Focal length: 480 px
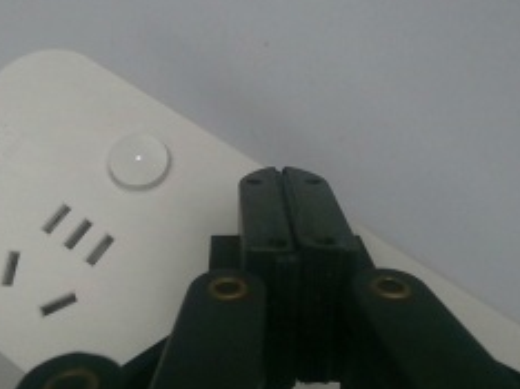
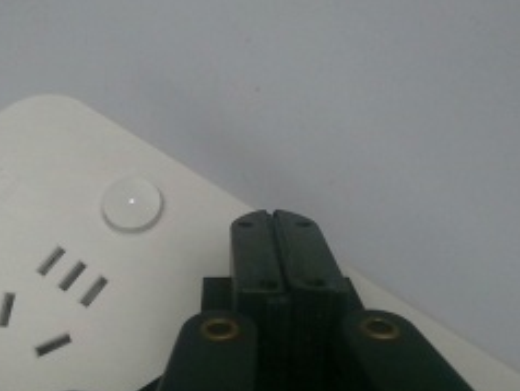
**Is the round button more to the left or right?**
left

